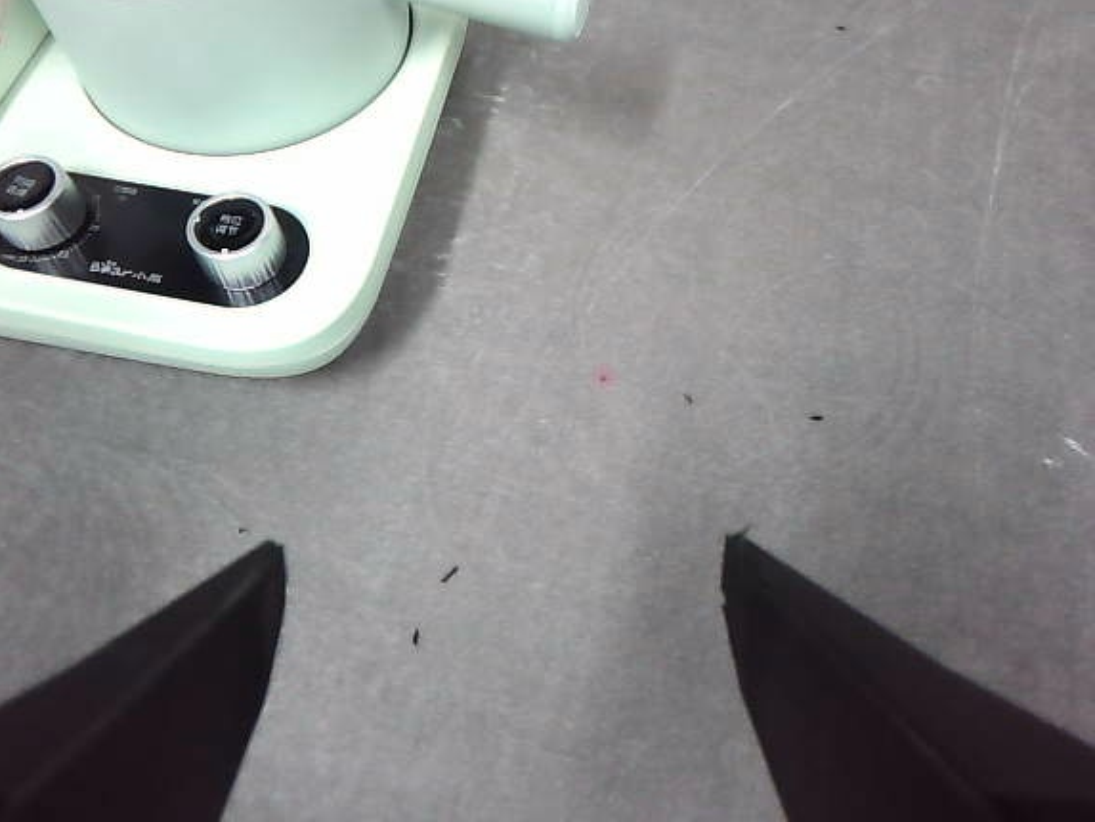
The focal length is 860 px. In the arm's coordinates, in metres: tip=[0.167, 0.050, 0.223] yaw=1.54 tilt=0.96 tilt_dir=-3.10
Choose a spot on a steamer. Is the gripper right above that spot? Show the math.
Steamer: at (214, 60)
Going straight down, the gripper lands at: (551, 780)
Error right in the picture ≈ -0.116 m
Error up in the picture ≈ 0.229 m
Picture right, in the arm's axes = (cos(yaw), sin(yaw)) = (cos(1.54), sin(1.54)) = (0.031, 1.000)
Picture up, in the arm's axes = (-sin(yaw), cos(yaw)) = (-1.000, 0.031)
Move = error right · picture right + error up · picture up = -0.116 · (0.031, 1.000) + 0.229 · (-1.000, 0.031) = (-0.233, -0.109) m
Goal = tip + move = (0.167, 0.050) + (-0.233, -0.109) = (-0.066, -0.059) m
Length of the move = √((-0.233)² + (-0.109)²) = 0.257 m
Lined up (within 0.02 m)? 0.257 ≥ 0.02, so no
